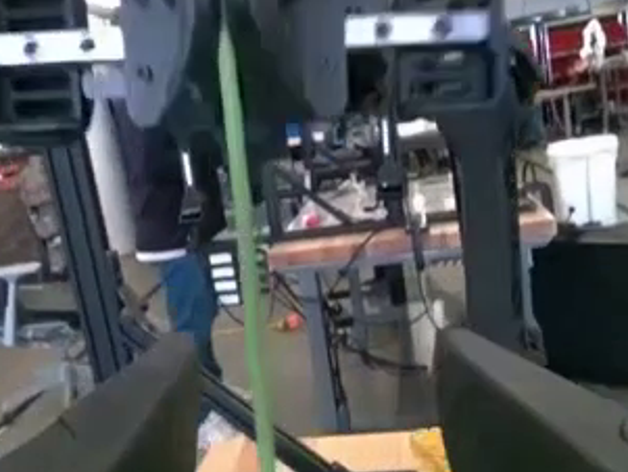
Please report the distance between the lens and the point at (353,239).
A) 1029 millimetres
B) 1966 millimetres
B
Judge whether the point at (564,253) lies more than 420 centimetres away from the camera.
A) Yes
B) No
B
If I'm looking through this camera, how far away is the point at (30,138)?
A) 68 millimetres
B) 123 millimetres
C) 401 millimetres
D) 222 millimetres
D
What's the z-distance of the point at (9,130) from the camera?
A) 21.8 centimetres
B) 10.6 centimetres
A
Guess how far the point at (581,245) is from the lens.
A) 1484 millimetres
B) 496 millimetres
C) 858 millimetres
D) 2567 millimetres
D
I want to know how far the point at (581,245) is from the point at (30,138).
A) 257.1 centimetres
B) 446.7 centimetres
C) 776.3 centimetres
A
